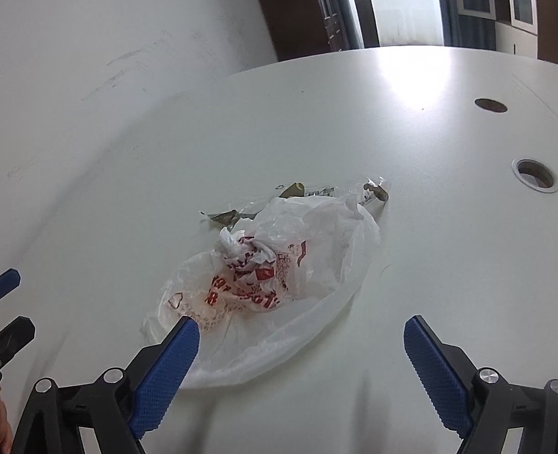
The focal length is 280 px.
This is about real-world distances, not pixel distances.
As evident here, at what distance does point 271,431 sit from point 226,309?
0.293 feet

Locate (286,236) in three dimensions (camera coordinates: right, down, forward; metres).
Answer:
(0.005, 0.006, 0.191)

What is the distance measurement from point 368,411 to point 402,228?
0.491ft

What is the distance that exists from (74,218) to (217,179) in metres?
0.409

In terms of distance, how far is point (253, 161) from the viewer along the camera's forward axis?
37.5 cm

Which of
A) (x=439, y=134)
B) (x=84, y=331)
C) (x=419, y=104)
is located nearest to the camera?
(x=84, y=331)

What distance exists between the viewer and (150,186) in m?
0.446

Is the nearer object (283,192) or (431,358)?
(431,358)

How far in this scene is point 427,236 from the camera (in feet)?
0.681

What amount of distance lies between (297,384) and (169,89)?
1.268m

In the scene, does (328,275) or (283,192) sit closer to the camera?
(328,275)

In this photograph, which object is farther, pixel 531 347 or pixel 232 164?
pixel 232 164

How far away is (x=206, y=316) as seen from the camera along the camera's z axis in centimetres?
18.6

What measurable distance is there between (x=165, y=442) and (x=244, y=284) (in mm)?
142

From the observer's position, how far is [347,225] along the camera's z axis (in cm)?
17.4

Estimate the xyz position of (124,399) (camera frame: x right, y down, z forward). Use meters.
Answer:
(-0.049, 0.051, 0.064)

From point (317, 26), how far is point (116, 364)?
7.464ft

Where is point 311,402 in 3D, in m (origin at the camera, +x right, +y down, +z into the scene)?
(0.019, 0.110, 0.151)

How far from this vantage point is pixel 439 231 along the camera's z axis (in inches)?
8.14

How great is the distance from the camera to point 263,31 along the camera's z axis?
176.5 cm

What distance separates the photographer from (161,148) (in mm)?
567

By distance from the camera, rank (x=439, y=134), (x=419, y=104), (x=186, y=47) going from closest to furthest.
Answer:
(x=439, y=134) → (x=419, y=104) → (x=186, y=47)

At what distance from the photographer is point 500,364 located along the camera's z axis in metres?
0.120
